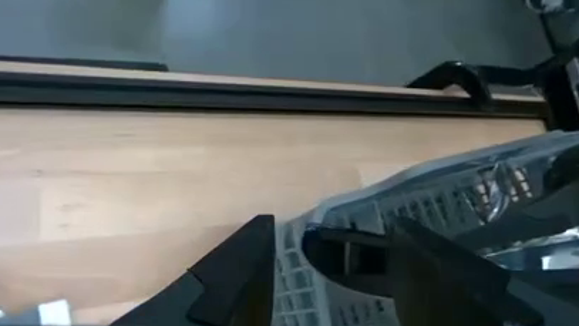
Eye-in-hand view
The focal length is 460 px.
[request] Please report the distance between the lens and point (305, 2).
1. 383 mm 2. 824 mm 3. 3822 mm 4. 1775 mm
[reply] 4
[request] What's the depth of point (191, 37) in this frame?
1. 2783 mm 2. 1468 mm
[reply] 2
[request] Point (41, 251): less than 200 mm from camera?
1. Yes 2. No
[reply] 2
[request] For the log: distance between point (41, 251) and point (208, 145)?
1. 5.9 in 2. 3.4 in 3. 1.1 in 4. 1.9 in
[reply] 1
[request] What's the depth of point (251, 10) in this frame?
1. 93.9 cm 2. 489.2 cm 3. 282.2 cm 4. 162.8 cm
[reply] 4
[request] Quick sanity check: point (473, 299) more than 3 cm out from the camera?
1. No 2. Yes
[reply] 2
